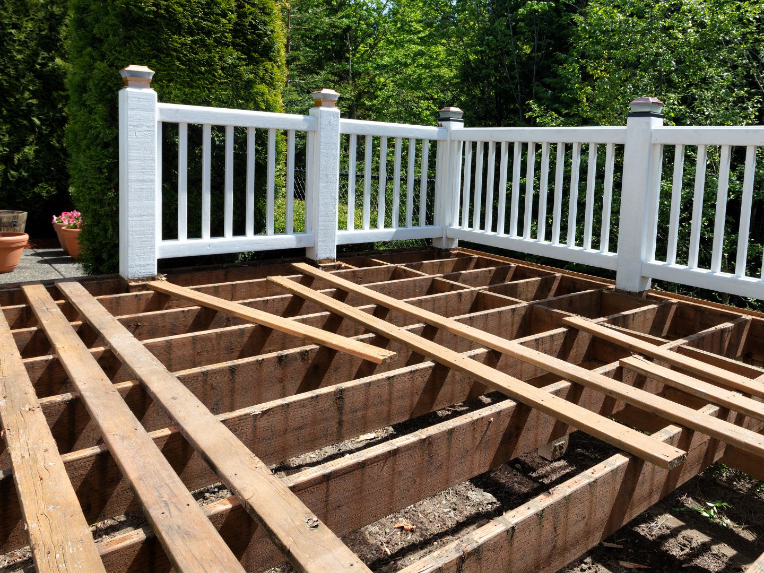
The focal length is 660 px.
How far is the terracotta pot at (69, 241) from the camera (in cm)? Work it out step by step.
Opposite edges: (74, 228), (74, 259)
True size ≈ 35.6 cm
Size in the image = 259 - 228 = 31 px
Distance = focal length * true size / size in the image = 660 * 35.6 / 31 = 757.9 cm
